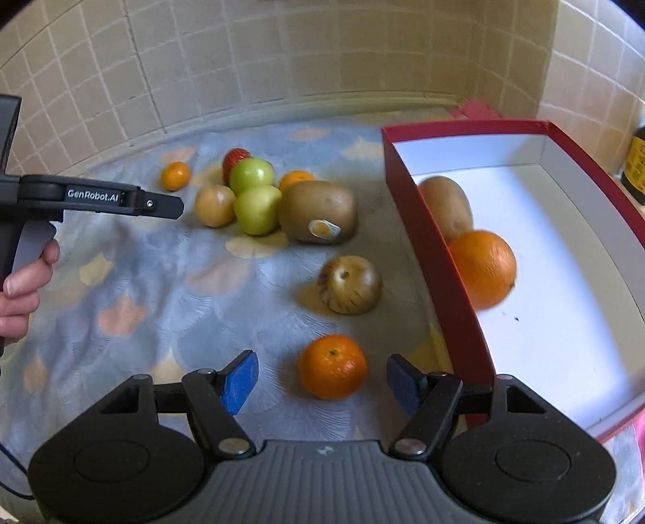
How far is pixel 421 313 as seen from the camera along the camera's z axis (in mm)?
218

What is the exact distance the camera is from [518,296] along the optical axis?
8.25 inches

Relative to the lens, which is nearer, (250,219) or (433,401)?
(433,401)

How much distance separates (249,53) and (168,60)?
0.126m

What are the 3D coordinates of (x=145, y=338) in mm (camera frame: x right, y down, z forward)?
(-150, 43, 217)

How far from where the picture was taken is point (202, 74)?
347mm

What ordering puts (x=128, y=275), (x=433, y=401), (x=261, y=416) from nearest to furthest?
1. (x=433, y=401)
2. (x=261, y=416)
3. (x=128, y=275)

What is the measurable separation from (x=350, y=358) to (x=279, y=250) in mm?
128

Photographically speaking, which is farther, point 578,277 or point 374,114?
point 374,114

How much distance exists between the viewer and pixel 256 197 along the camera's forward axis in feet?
0.827

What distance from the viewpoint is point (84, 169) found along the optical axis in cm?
40.6

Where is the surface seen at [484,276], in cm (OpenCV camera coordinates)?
(10.4, -0.6, 17.7)

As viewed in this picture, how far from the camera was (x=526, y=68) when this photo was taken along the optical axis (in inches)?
9.34

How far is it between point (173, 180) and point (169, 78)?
0.655ft

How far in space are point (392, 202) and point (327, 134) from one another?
16.3 centimetres

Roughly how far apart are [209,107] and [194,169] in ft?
0.460

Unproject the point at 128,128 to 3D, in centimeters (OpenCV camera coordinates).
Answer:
(-34.0, -27.3, 38.6)

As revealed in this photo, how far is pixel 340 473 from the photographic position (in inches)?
1.93

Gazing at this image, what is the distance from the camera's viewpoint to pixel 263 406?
18.5 cm

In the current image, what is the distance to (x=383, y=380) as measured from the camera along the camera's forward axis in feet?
0.628

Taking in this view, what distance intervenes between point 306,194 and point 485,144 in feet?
0.705

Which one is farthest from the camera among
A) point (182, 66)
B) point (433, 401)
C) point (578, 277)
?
point (182, 66)

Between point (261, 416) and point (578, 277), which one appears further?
point (578, 277)
